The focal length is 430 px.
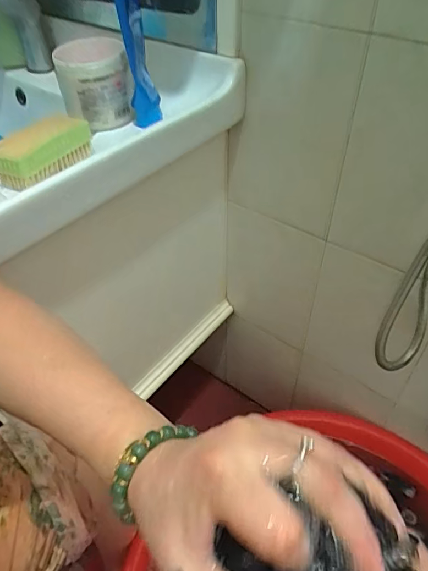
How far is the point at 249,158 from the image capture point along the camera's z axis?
767 millimetres

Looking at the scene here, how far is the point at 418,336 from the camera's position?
1.958 feet

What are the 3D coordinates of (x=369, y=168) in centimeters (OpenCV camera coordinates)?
(19.9, -15.0, 55.3)

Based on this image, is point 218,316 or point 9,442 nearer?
point 9,442

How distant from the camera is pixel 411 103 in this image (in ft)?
1.567

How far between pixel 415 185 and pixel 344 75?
163 mm

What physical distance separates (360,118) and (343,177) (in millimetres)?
81

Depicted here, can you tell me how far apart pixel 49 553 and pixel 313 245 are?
54.0 cm

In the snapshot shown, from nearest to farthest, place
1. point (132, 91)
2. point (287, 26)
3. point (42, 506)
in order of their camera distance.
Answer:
point (42, 506) → point (287, 26) → point (132, 91)

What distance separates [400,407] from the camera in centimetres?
80.2

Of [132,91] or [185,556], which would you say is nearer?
[185,556]

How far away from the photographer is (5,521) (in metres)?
0.449

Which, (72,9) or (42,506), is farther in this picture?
(72,9)

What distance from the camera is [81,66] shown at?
0.562 metres

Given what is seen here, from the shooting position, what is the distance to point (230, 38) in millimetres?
640

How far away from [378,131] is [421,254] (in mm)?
155

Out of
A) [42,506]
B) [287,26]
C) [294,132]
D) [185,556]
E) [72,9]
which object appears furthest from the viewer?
[72,9]

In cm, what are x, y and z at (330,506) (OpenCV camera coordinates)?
(5.2, 9.9, 19.3)

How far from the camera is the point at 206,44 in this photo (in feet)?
1.970

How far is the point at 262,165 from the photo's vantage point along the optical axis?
767 mm

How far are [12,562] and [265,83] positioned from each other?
620 mm

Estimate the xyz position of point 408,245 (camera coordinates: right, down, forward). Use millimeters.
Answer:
(268, -55, 596)

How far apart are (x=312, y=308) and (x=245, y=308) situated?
16.1 centimetres
